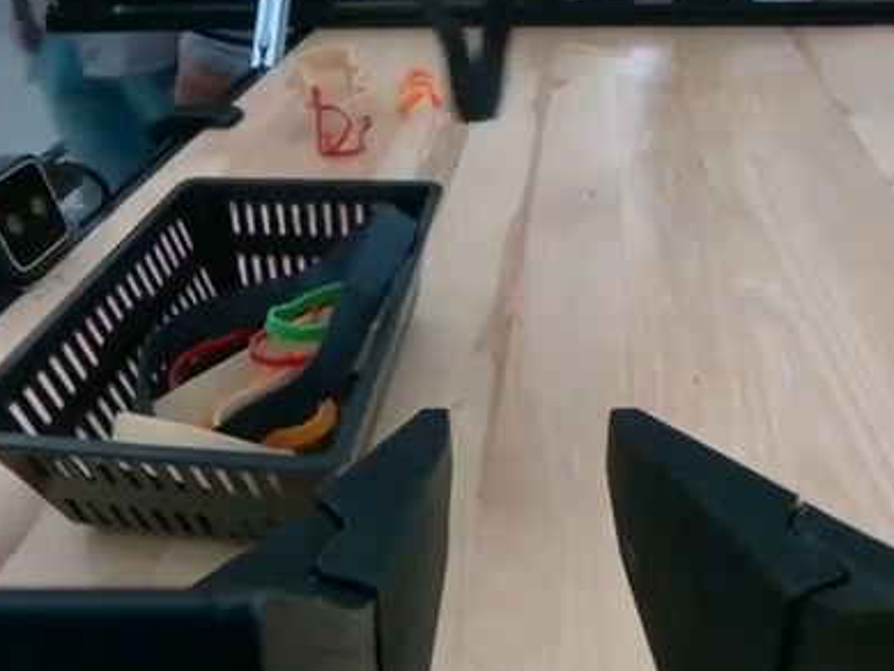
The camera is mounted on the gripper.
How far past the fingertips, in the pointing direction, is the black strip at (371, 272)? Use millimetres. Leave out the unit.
139

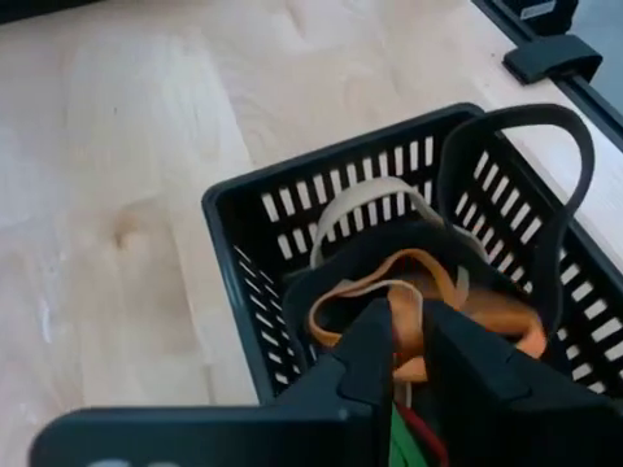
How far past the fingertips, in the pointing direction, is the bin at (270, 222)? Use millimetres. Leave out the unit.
59

